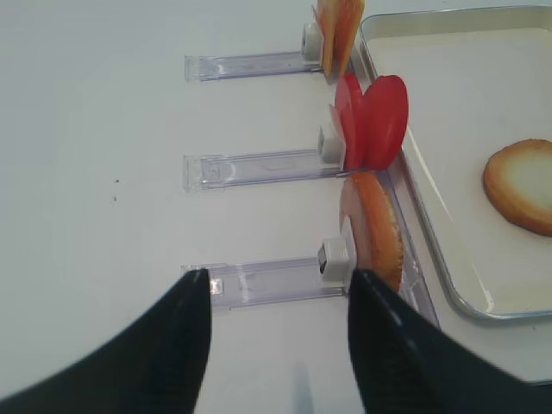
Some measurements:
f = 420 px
Query: Is the surface at <62, 88> at a shallower depth than the surface at <74, 385>? Return a boolean.
Result: False
Query: Is the surface at <486, 33> at a shallower depth than the surface at <415, 172>? Return a boolean.
Result: False
Query: Distance of the surface at <329, 21> from the lens (inches)?
Result: 16.8
